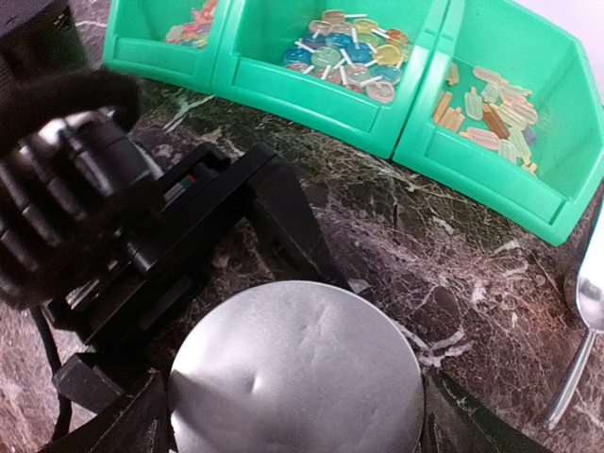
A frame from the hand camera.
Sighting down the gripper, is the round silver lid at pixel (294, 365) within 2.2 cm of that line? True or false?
true

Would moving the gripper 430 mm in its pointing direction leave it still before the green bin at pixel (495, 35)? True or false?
false

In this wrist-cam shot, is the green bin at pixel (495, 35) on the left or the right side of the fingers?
I'm going with right.

